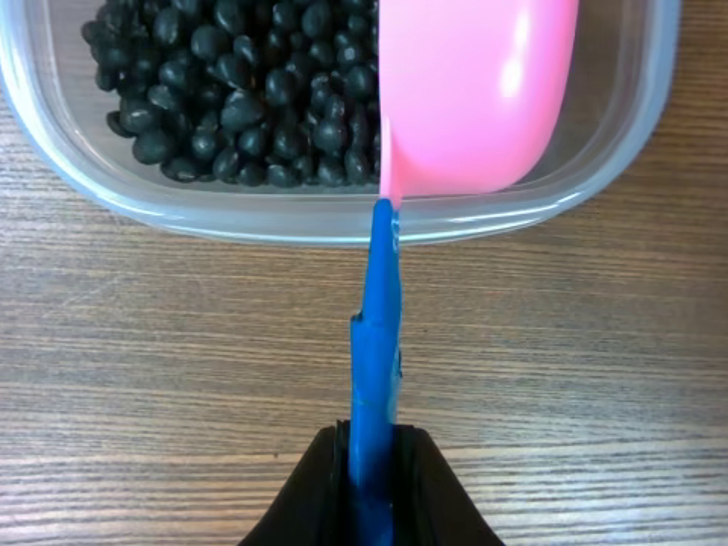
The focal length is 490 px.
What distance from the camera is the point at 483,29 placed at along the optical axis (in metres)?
0.10

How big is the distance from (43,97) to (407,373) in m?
0.15

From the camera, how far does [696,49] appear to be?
190 mm

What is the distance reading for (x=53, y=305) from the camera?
19.3cm

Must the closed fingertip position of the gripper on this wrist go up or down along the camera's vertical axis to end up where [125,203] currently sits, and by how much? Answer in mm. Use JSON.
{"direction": "up", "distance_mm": 51}

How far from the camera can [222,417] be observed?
8.03 inches

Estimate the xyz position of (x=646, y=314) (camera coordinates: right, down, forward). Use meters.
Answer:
(0.121, 0.018, 0.207)

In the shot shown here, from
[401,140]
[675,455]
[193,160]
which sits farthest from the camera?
[675,455]

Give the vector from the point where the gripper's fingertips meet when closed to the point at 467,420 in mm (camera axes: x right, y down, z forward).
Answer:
(43, 29, 115)

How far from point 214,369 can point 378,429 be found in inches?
5.50

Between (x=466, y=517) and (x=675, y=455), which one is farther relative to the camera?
(x=675, y=455)

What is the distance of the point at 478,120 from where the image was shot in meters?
0.10

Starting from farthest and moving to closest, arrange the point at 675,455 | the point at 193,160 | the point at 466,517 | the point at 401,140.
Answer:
the point at 675,455 > the point at 193,160 > the point at 401,140 > the point at 466,517

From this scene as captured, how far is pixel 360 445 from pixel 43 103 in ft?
0.34

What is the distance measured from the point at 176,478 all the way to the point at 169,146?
142 millimetres

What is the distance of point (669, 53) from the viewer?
11.7cm

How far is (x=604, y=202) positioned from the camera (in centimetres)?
19.8

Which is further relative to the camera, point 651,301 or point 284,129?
point 651,301

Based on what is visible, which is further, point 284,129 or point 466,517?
point 284,129

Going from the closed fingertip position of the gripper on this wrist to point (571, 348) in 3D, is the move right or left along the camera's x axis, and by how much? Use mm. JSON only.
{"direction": "right", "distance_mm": 86}

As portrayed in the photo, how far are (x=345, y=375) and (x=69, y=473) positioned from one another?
0.12m

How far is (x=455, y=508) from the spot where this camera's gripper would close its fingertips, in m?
0.03

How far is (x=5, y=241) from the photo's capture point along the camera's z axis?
18.8cm

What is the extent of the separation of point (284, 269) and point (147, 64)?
0.09 m

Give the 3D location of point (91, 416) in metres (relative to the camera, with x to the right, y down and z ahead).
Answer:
(-0.110, 0.058, 0.201)

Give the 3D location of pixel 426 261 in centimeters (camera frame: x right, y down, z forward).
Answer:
(2.5, -0.5, 19.8)

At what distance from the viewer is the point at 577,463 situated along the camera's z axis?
21.6 centimetres
